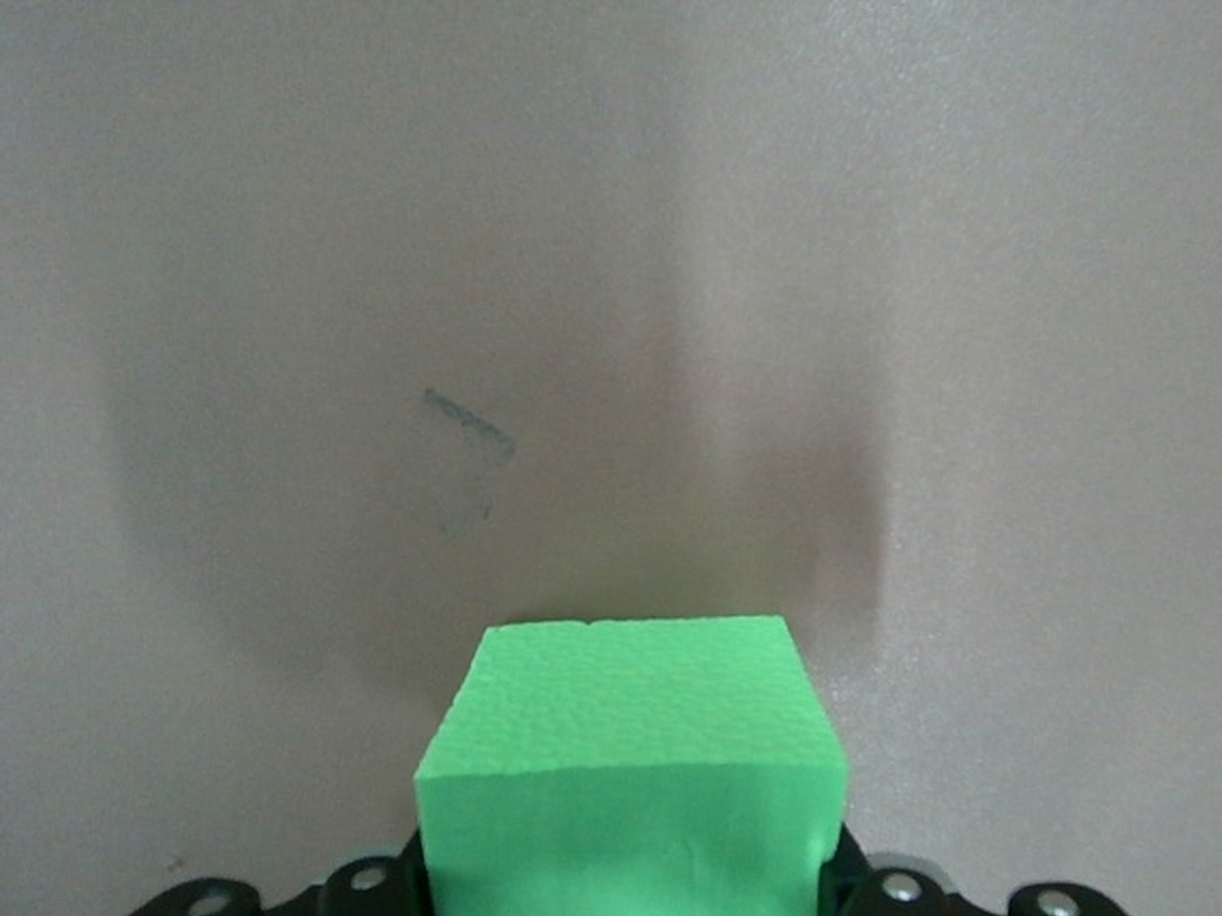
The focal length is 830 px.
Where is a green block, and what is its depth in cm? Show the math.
Pixel: (630, 782)
Endpoints: (420, 821), (839, 821)
Size in pixels = 839 - 420 = 419 px
Real size ~ 5.6 cm
Distance = focal length * real size / size in pixels = 830 * 5.6 / 419 = 11.1 cm
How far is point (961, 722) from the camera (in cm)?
17.4
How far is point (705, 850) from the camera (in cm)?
11.2
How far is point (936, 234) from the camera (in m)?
0.152
